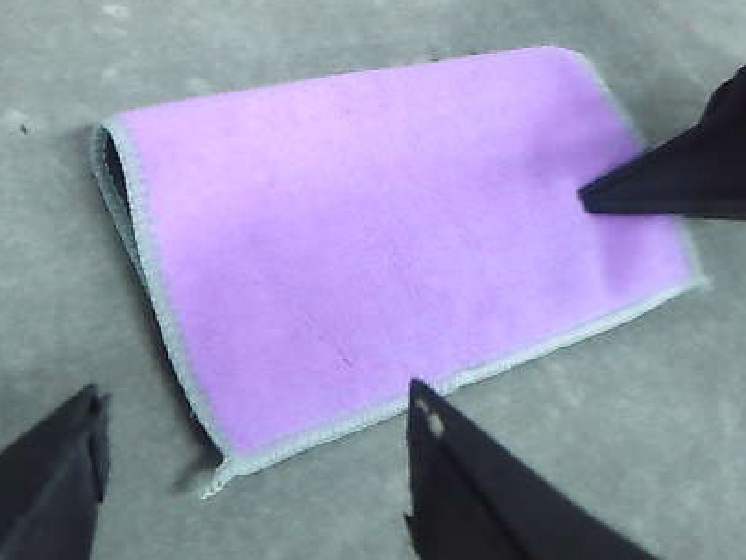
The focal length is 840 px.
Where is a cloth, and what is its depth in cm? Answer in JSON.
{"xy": [344, 237], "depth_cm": 31.5}
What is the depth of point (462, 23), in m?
0.41
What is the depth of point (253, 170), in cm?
30.6
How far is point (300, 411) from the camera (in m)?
0.28
